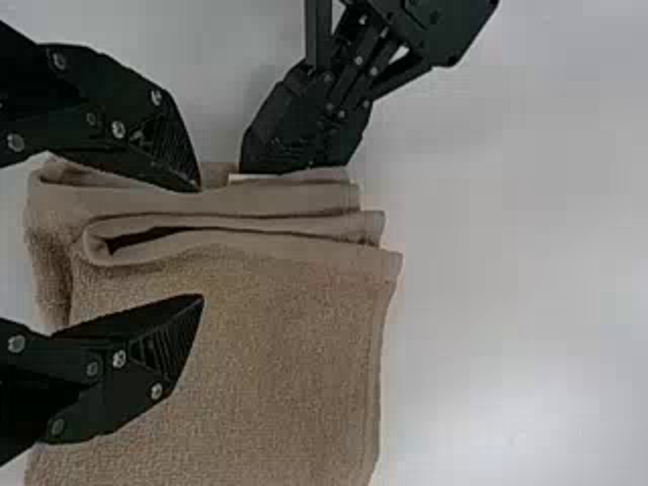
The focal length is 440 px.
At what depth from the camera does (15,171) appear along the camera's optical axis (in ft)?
0.824

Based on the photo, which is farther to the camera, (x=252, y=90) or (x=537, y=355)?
(x=537, y=355)

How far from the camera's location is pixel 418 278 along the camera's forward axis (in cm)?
32.4

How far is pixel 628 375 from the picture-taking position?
39.1 cm

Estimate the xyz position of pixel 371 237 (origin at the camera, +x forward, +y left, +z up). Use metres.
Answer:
(0.276, -0.030, 0.003)

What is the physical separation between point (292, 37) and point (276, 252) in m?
0.146

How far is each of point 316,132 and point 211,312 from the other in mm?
124

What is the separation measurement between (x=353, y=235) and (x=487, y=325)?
0.150m

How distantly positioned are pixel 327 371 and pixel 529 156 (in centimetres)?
24.2

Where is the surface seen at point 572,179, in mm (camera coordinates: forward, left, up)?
(370, -218, 56)

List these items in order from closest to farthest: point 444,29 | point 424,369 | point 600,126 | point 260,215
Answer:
point 444,29 < point 260,215 < point 424,369 < point 600,126

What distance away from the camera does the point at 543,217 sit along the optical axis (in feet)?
1.184

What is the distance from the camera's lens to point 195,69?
0.909 feet

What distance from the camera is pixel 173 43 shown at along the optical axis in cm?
27.3

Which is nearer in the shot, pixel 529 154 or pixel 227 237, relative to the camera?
pixel 227 237

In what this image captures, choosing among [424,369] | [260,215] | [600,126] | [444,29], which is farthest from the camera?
[600,126]

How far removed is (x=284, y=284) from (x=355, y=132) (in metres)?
0.101

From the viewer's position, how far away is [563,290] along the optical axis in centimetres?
36.8

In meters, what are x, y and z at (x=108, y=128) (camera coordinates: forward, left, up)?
(0.133, 0.063, 0.034)

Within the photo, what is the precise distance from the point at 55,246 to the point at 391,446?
253 millimetres

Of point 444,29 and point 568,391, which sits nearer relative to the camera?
point 444,29

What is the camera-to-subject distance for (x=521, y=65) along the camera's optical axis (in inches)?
13.91

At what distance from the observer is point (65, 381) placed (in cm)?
11.9
